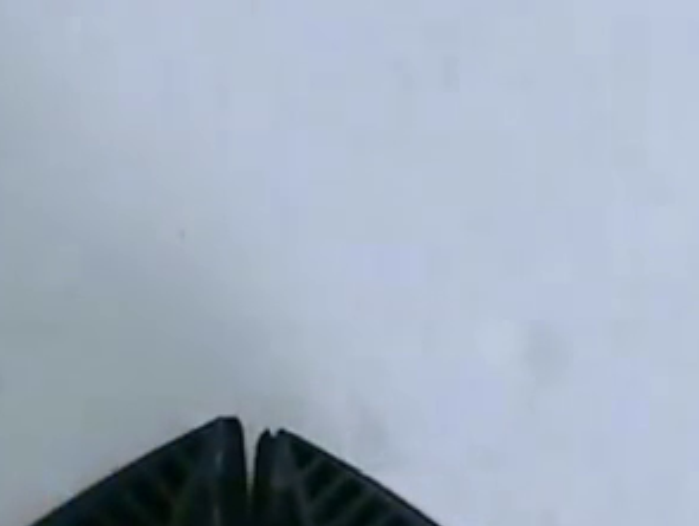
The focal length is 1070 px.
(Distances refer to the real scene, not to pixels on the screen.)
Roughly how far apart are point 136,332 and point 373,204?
0.131 feet

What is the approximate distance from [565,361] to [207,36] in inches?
2.78

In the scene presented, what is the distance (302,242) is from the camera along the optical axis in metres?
0.158

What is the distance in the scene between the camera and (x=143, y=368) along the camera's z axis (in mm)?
158

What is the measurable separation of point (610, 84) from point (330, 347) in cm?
5.6

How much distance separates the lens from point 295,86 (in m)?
0.158

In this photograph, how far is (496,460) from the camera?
0.159m

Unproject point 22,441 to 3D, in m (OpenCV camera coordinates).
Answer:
(-0.049, 0.027, 0.159)

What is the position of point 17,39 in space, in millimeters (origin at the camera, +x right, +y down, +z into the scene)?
(-49, -33, 156)

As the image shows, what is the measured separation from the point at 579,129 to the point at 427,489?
57 mm

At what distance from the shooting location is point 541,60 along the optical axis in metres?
0.161

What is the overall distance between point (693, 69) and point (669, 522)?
66 mm

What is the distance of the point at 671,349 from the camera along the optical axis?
16.1 cm

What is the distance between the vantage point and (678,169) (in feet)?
0.532

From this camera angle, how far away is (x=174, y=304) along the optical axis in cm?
15.8

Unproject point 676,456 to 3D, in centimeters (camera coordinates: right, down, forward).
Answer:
(4.7, 2.8, 16.0)

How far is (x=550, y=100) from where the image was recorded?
6.35 inches

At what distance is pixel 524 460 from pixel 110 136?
3.04 inches
